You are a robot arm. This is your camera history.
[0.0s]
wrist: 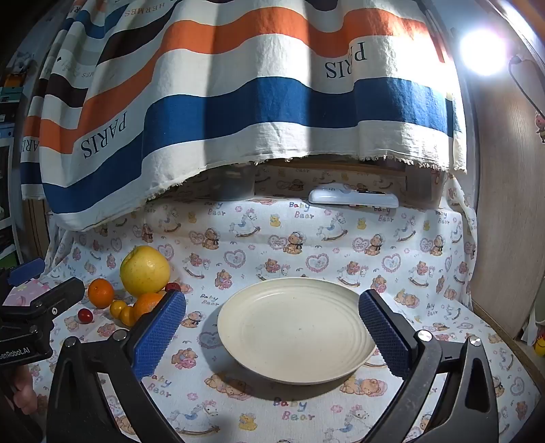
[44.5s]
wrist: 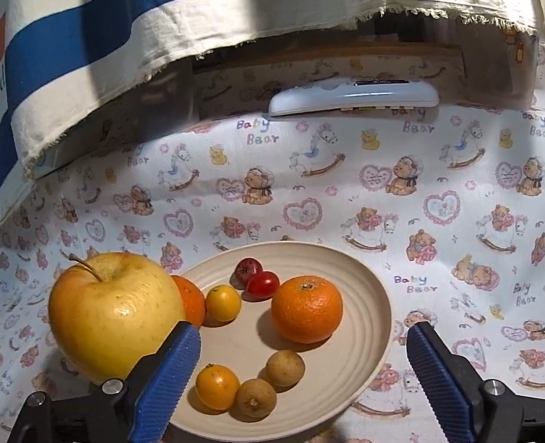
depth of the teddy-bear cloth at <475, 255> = 0.234 m.
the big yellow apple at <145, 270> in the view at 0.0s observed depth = 0.254 m.
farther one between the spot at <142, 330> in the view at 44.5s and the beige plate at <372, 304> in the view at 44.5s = The beige plate at <372, 304> in the view at 44.5s.
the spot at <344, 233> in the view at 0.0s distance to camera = 0.304 m.
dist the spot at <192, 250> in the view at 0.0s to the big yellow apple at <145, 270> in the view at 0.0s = 0.096 m.
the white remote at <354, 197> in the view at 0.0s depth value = 0.284 m.
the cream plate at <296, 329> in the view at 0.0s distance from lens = 0.236 m.
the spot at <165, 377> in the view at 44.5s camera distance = 0.078 m.
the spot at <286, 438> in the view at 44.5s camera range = 0.141 m.
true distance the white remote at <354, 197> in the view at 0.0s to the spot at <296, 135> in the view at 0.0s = 0.121 m.
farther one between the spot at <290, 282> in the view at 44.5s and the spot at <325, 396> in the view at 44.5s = The spot at <290, 282> in the view at 44.5s.
